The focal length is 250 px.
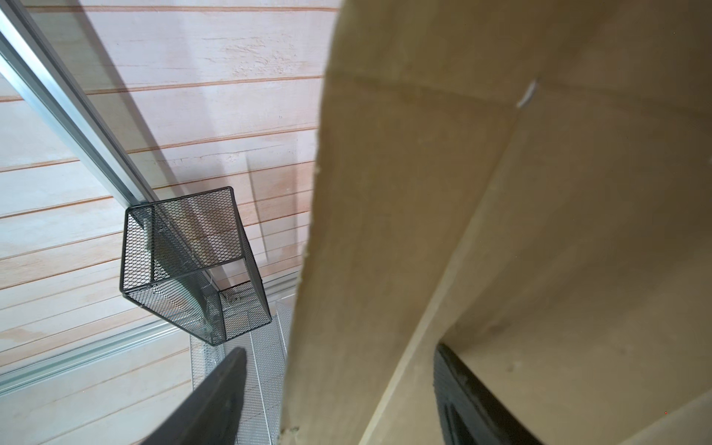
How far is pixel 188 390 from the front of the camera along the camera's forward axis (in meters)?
0.606

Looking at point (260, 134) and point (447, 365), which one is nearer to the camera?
point (447, 365)

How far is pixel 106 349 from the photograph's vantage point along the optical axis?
1.997 feet

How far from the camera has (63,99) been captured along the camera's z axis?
0.220 m

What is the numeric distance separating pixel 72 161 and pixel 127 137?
0.232ft

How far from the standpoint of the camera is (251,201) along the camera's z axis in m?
0.465

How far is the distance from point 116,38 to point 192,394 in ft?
1.024

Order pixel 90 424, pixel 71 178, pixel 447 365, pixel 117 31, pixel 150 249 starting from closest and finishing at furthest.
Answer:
pixel 447 365 → pixel 117 31 → pixel 150 249 → pixel 71 178 → pixel 90 424

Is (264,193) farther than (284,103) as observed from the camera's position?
Yes

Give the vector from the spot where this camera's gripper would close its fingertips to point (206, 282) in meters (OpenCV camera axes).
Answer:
(-0.279, 0.078, 0.436)

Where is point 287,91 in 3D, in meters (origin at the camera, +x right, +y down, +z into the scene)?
(-0.068, -0.156, 0.330)

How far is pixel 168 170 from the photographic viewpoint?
35.9cm

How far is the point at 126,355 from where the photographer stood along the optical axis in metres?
0.620

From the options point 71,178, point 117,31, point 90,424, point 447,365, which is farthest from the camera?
point 90,424

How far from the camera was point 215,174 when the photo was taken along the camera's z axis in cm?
39.2

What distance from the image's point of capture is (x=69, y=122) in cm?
23.7

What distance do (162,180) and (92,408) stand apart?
22.77 inches

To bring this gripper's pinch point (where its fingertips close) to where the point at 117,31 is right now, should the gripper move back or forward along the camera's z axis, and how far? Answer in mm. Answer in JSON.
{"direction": "forward", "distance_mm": 137}

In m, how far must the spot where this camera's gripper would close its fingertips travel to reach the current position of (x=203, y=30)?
0.310

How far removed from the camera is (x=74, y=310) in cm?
50.3

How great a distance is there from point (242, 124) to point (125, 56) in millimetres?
129

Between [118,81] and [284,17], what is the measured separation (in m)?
0.185

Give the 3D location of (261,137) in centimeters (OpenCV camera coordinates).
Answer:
(-11.5, -11.2, 37.0)

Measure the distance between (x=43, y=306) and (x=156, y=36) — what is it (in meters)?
0.538

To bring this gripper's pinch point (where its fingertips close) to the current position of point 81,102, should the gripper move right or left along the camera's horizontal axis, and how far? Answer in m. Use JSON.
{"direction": "left", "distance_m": 0.243}

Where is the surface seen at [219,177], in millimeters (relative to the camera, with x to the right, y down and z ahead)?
(-190, -60, 399)

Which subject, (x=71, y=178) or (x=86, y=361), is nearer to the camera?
(x=71, y=178)
